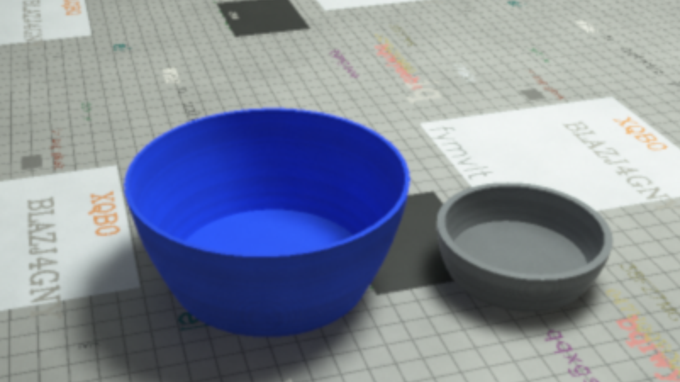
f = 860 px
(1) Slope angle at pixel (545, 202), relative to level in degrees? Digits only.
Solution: 80
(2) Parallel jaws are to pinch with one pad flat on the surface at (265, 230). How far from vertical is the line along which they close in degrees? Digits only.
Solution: 0
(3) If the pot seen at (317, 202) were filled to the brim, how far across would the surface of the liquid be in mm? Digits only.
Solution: 103
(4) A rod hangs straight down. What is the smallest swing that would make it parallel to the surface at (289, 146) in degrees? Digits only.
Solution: 14
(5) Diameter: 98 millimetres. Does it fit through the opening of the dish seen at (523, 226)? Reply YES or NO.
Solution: NO
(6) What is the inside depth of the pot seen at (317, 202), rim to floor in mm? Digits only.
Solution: 43
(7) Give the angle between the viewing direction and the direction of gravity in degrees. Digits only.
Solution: 58
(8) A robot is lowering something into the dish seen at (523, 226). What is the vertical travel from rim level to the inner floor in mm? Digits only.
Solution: 16
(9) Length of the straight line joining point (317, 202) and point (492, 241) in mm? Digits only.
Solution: 76
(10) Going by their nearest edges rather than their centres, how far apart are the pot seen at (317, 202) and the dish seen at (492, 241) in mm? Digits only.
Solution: 18
